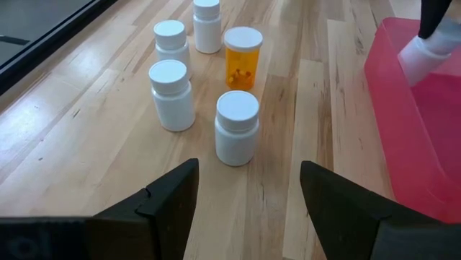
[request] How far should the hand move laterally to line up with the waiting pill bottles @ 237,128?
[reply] left 6 millimetres
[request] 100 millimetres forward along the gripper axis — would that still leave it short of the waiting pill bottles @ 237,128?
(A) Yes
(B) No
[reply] (B)
